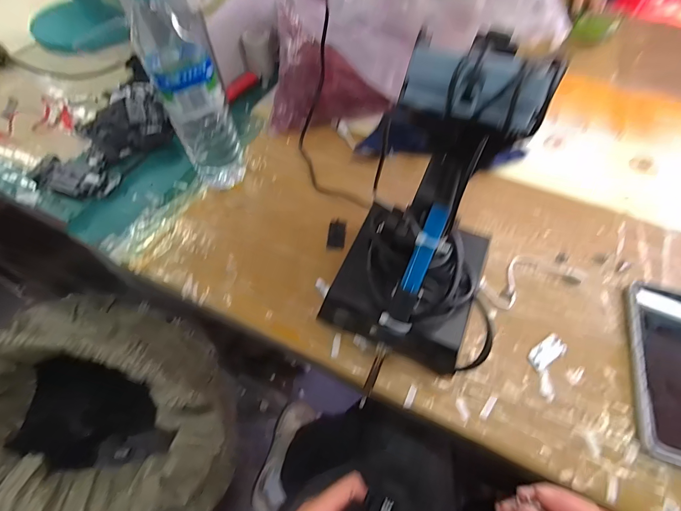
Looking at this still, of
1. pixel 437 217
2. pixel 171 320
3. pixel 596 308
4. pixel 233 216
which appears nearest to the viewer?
pixel 437 217

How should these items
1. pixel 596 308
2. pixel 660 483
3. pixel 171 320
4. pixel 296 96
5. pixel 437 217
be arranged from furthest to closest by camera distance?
pixel 171 320 > pixel 296 96 > pixel 596 308 > pixel 660 483 > pixel 437 217

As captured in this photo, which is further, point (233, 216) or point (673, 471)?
point (233, 216)

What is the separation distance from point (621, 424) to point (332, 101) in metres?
0.48

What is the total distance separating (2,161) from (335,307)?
0.52 metres

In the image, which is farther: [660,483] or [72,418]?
[72,418]

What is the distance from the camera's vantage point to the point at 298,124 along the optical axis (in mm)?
496

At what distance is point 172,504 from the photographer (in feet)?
1.42

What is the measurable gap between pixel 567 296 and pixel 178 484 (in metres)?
0.51

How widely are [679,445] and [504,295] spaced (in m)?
0.17

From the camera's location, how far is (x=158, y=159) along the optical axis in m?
0.48

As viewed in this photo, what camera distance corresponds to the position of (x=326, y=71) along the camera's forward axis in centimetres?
47.1

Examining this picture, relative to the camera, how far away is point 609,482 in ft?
0.92

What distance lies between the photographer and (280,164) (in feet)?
1.57

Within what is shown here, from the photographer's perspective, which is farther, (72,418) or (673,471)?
(72,418)

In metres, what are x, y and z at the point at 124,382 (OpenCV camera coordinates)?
(-0.347, 0.204, 0.565)

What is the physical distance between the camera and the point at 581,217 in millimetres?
418

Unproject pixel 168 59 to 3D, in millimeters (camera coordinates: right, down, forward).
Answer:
(-178, -203, 364)

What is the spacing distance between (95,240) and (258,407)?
773mm

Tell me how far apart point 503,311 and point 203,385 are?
0.41m

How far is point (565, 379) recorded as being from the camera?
0.32 m

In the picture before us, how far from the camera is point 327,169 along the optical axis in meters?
0.47

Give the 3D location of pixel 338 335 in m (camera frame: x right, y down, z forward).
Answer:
(-0.002, 0.078, 0.346)
